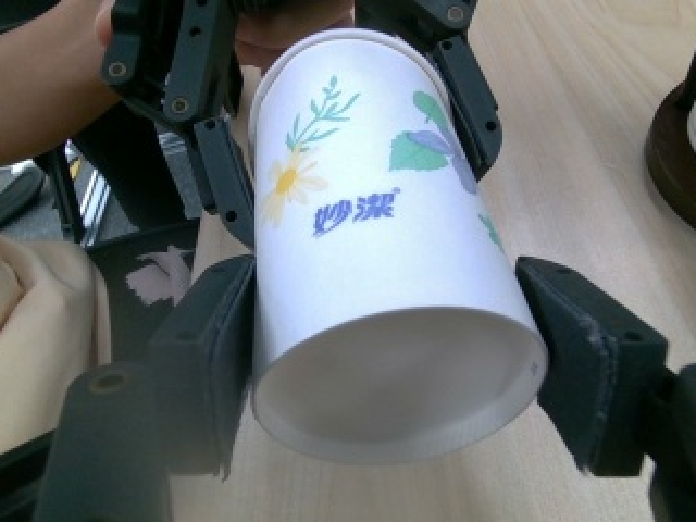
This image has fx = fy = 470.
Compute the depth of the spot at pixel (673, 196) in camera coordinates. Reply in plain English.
The estimated depth of the spot at pixel (673, 196) from the camera is 179 mm.

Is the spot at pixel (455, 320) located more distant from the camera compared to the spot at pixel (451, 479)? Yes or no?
no

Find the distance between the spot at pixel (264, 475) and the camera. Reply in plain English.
From the lens, the spot at pixel (264, 475) is about 160 mm away.

